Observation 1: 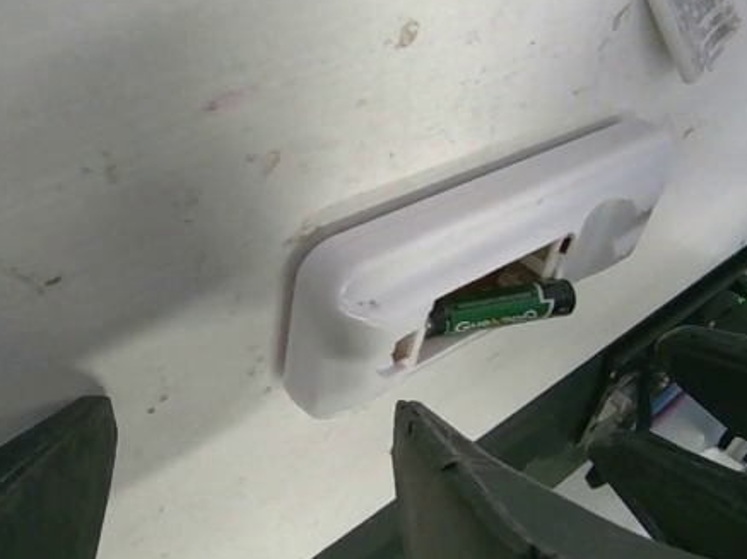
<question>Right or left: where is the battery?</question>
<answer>right</answer>
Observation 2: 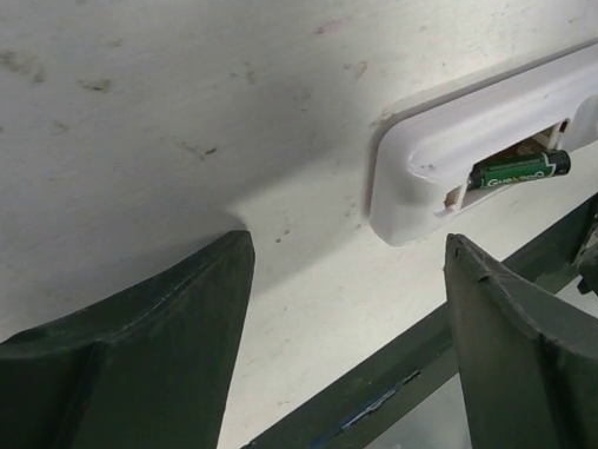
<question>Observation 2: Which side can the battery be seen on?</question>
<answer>right</answer>
